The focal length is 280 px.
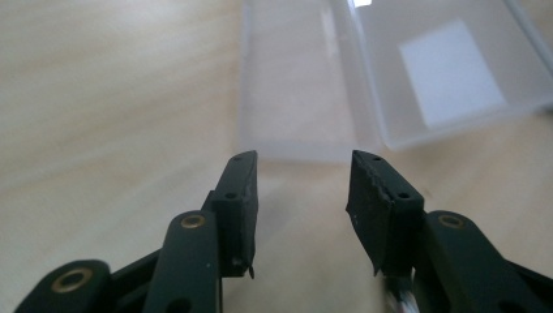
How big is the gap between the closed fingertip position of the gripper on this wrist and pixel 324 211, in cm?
3.5

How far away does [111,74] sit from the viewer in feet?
0.500

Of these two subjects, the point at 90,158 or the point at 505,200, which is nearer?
the point at 90,158

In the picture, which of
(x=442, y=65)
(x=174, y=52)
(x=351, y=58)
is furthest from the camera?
(x=351, y=58)

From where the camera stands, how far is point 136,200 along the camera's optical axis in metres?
0.125

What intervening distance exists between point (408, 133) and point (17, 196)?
6.92 inches

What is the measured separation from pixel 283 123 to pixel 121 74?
9.2 centimetres

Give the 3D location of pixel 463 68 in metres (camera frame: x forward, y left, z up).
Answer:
(0.137, -0.091, 0.043)

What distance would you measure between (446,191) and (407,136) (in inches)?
1.87

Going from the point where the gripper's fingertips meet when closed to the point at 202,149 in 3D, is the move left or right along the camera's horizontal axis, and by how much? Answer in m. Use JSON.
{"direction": "left", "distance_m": 0.047}

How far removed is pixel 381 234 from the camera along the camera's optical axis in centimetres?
7.8

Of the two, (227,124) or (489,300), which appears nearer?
(489,300)

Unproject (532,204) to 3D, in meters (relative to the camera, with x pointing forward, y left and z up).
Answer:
(0.164, -0.149, -0.028)

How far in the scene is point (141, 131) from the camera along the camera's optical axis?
14.1 centimetres

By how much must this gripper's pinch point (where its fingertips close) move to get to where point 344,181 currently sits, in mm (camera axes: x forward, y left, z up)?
(35, -26, -6)

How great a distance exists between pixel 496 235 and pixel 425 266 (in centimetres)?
11.6

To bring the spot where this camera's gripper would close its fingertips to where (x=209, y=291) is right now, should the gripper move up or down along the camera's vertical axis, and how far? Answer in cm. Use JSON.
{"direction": "down", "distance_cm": 1.6}

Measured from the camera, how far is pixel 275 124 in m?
0.157

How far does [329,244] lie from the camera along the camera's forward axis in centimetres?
13.2

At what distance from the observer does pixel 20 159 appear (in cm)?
12.4

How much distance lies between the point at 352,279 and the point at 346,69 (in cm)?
12.8

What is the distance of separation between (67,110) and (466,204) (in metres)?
0.215

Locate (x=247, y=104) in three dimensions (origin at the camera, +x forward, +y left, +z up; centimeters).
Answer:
(15.9, 1.7, 2.9)

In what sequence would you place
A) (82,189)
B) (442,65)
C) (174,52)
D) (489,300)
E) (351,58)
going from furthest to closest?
(351,58)
(174,52)
(442,65)
(82,189)
(489,300)

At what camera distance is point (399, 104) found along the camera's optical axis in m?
0.149

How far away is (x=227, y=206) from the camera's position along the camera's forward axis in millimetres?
73

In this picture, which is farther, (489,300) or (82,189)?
(82,189)
